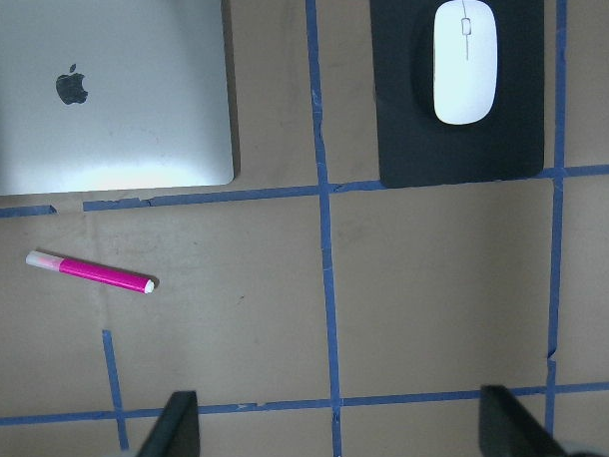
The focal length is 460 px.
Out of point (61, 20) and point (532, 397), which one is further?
point (532, 397)

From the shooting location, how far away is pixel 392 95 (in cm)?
45.8

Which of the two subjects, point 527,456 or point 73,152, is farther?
point 73,152

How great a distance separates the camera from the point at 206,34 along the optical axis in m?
0.44

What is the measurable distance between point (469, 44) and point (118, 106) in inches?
13.37

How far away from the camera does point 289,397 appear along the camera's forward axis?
1.709ft

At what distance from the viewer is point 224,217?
0.48m

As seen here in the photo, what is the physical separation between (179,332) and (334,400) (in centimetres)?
18.9

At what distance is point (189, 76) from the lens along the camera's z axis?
17.74 inches

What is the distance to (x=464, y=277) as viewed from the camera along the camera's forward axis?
493 millimetres

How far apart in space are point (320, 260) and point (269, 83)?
18.8cm

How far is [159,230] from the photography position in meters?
0.49

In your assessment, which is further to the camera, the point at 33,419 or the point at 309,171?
the point at 33,419

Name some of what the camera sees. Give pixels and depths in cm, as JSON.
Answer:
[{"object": "pen", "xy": [91, 272], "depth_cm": 48.6}, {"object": "mouse", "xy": [466, 59], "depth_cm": 42.9}, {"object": "notebook", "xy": [101, 91], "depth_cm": 45.5}]

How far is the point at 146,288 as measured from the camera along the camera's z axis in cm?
48.9

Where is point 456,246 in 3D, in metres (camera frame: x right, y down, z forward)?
(0.159, 0.019, 0.487)

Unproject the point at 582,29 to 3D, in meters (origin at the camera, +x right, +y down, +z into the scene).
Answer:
(0.267, -0.191, 0.446)

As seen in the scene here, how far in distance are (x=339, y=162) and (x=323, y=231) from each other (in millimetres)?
74
